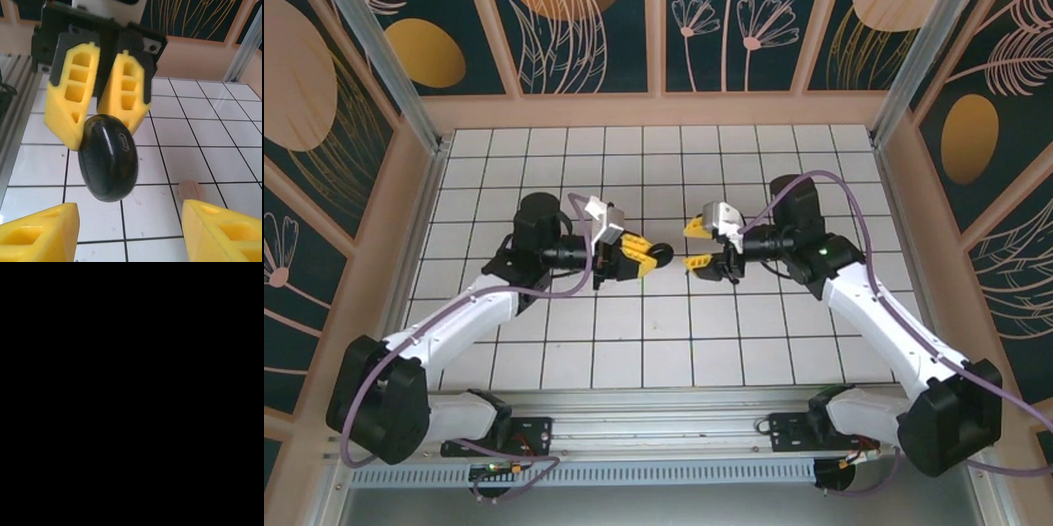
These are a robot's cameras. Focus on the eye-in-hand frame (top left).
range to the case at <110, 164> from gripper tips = 24 mm.
